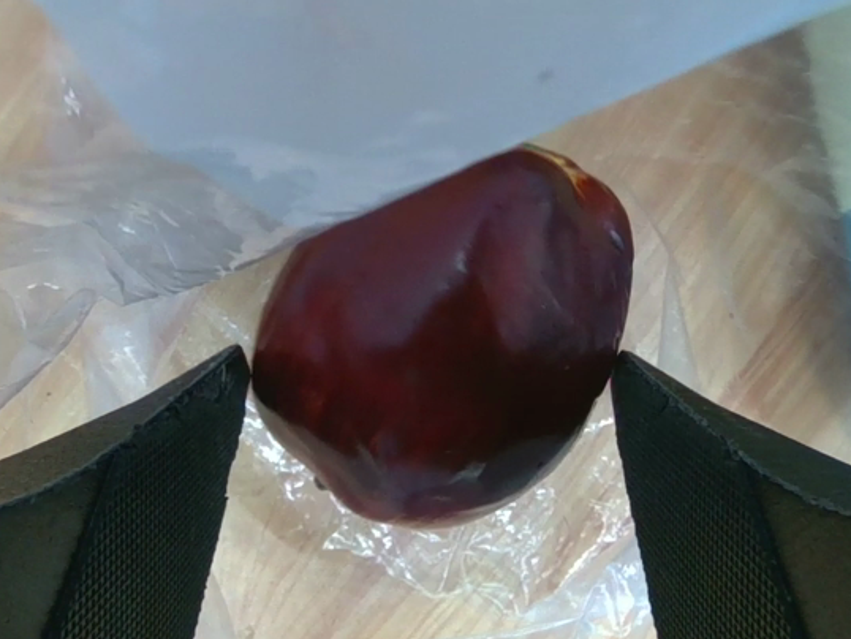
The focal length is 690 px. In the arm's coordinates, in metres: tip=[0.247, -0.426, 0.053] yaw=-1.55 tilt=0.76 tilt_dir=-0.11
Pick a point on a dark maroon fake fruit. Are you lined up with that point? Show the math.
Dark maroon fake fruit: pixel (448, 307)
Going straight down, the gripper lands at: (428, 367)
Gap right in the picture ≈ 0.001 m
Gap up in the picture ≈ 0.017 m
Picture right, in the arm's axes = (cos(yaw), sin(yaw)) = (cos(-1.55), sin(-1.55)) = (0.021, -1.000)
Picture up, in the arm's axes = (-sin(yaw), cos(yaw)) = (1.000, 0.021)
Move = gap right × picture right + gap up × picture up = 0.001 × (0.021, -1.000) + 0.017 × (1.000, 0.021) = (0.017, -0.001) m
Target = tip + move = (0.247, -0.426) + (0.017, -0.001) = (0.264, -0.427) m
Distance to move = √(0.017² + (-0.001)²) = 0.017 m
Lined up (within 0.02 m)? 0.017 < 0.02, so yes
